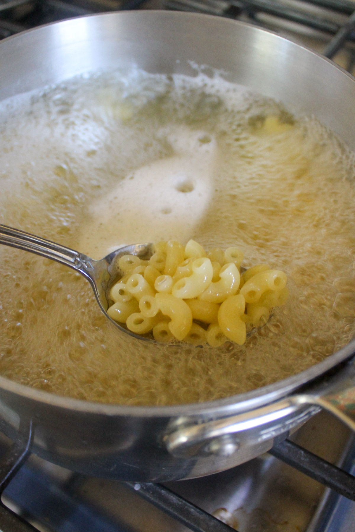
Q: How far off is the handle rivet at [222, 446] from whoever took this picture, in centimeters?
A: 26.3
